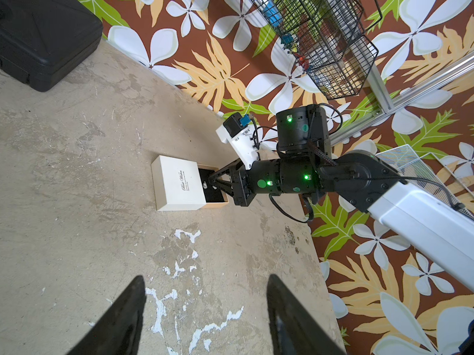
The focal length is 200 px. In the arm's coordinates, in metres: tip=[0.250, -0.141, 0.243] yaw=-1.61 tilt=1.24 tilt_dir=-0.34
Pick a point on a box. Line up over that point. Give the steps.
Box: pixel (178, 189)
Going straight down, the gripper lands at: (81, 317)
Error right in the picture ≈ 0.088 m
Error up in the picture ≈ 0.187 m
Picture right, in the arm's axes = (cos(yaw), sin(yaw)) = (cos(-1.61), sin(-1.61)) = (-0.039, -0.999)
Picture up, in the arm's axes = (-sin(yaw), cos(yaw)) = (0.999, -0.039)
Move = error right × picture right + error up × picture up = 0.088 × (-0.039, -0.999) + 0.187 × (0.999, -0.039) = (0.183, -0.095) m
New position = tip + move = (0.250, -0.141) + (0.183, -0.095) = (0.433, -0.236) m
Distance to move = √(0.183² + (-0.095)²) = 0.206 m
Lined up before moving (within 0.02 m)? 0.206 ≥ 0.02, so no
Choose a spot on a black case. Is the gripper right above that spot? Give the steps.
Black case: pixel (38, 37)
Going straight down, the gripper lands at: (81, 317)
Error right in the picture ≈ -0.179 m
Error up in the picture ≈ 0.295 m
Picture right, in the arm's axes = (cos(yaw), sin(yaw)) = (cos(-1.61), sin(-1.61)) = (-0.039, -0.999)
Picture up, in the arm's axes = (-sin(yaw), cos(yaw)) = (0.999, -0.039)
Move = error right × picture right + error up × picture up = -0.179 × (-0.039, -0.999) + 0.295 × (0.999, -0.039) = (0.302, 0.167) m
New position = tip + move = (0.250, -0.141) + (0.302, 0.167) = (0.552, 0.026) m
Distance to move = √(0.302² + 0.167²) = 0.345 m
Lined up (within 0.02 m)? 0.345 ≥ 0.02, so no
